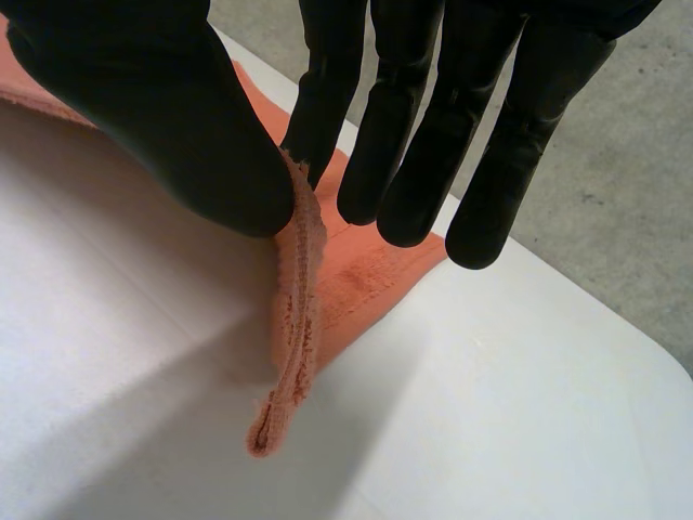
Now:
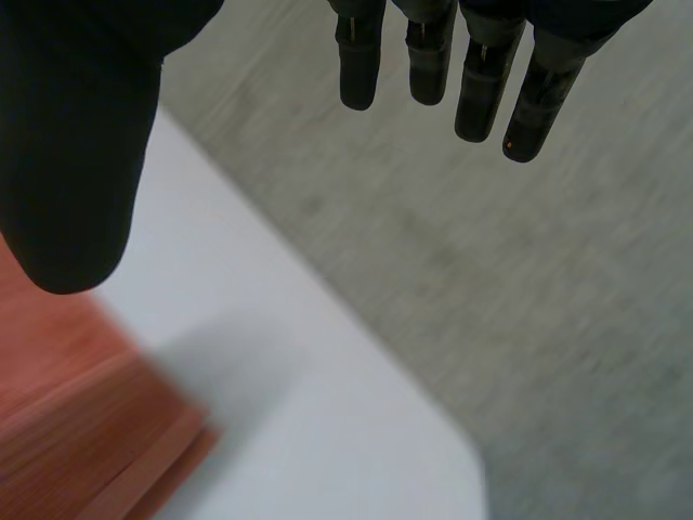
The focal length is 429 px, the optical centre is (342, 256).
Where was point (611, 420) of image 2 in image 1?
out of view
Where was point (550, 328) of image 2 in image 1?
out of view
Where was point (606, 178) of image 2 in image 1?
out of view
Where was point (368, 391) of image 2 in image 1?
[552, 297]
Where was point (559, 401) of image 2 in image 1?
out of view
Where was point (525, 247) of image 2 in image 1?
out of view
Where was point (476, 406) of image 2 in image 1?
[669, 310]
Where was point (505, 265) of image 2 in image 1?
[681, 151]
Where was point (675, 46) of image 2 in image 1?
out of view
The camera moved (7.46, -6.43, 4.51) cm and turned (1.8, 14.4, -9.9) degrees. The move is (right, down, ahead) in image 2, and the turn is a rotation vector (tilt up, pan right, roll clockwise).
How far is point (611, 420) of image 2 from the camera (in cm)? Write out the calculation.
Same point in image 1: out of view, so can't triangulate
Estimated depth ≈ 58.0 cm
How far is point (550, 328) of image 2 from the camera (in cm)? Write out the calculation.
Same point in image 1: out of view, so can't triangulate
Estimated depth ≈ 57.9 cm
